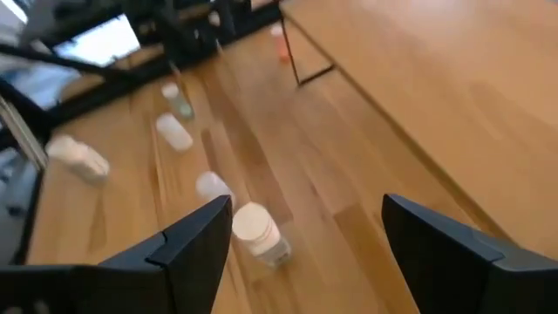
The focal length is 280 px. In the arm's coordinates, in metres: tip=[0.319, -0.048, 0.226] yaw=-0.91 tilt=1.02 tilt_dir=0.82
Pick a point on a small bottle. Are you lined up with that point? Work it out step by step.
Small bottle: pixel (256, 232)
Spot straight below the gripper: (350, 306)
Gap right in the picture ≈ -0.078 m
Gap up in the picture ≈ 0.057 m
Picture right, in the arm's axes = (cos(yaw), sin(yaw)) = (cos(-0.91), sin(-0.91)) = (0.614, -0.790)
Picture up, in the arm's axes = (-sin(yaw), cos(yaw)) = (0.790, 0.614)
Move = gap right × picture right + gap up × picture up = -0.078 × (0.614, -0.790) + 0.057 × (0.790, 0.614) = (-0.003, 0.097) m
Target = tip + move = (0.319, -0.048) + (-0.003, 0.097) = (0.316, 0.049) m
Length of the move = √((-0.003)² + 0.097²) = 0.097 m
Lined up (within 0.02 m)? 0.097 ≥ 0.02, so no
